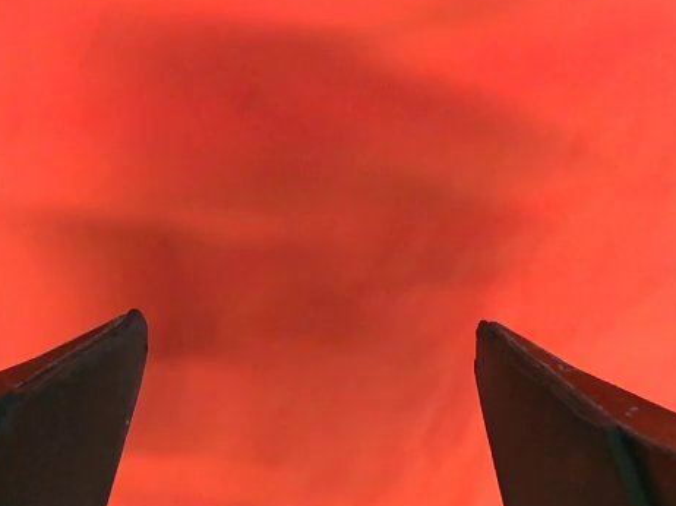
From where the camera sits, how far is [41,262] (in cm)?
16.2

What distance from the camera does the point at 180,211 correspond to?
16.9 cm

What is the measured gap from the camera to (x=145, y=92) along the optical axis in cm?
15.5

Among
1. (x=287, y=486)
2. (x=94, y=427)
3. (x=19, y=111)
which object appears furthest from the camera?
(x=287, y=486)

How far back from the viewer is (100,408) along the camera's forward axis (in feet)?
0.396

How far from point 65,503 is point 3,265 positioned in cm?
8.2

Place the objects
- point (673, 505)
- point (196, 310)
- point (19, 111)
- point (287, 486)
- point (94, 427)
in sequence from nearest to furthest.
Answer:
point (673, 505)
point (94, 427)
point (19, 111)
point (196, 310)
point (287, 486)

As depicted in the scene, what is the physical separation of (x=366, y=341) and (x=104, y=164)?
0.348 ft

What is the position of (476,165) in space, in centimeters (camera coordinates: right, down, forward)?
(4.7, -2.9, 19.5)

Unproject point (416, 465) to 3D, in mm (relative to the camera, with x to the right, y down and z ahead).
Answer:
(33, 89, 239)

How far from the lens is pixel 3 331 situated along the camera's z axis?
6.53 inches

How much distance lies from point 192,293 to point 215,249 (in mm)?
16

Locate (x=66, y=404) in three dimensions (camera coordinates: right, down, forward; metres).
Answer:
(-0.051, 0.028, 0.105)

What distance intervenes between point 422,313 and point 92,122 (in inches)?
4.98

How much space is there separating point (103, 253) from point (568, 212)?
0.163 meters

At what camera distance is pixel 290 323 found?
0.195 meters

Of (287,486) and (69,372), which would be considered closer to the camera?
(69,372)

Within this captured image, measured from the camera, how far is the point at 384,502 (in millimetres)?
241

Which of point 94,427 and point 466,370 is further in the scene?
point 466,370

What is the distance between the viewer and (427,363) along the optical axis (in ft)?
0.722

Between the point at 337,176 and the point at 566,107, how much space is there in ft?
0.278

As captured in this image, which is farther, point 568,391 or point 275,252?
point 275,252

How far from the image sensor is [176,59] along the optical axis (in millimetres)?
154
